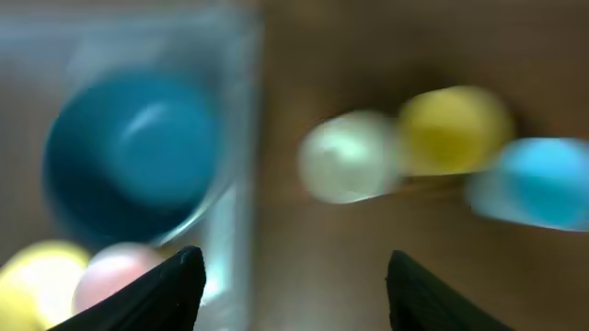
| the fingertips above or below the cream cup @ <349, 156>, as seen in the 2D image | below |
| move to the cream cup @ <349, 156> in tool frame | right by 5.2 cm, down by 3.7 cm, forward by 18.2 cm |
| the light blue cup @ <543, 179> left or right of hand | right |
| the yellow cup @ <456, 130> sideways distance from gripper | right by 14.8 cm |
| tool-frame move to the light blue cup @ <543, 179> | right by 21.5 cm, down by 4.6 cm, forward by 15.5 cm |
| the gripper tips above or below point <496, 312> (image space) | above |
